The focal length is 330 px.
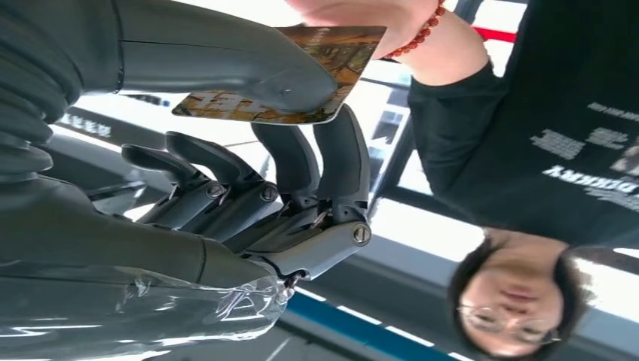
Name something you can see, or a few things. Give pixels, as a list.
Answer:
- card (342,59)

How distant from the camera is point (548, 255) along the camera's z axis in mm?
593
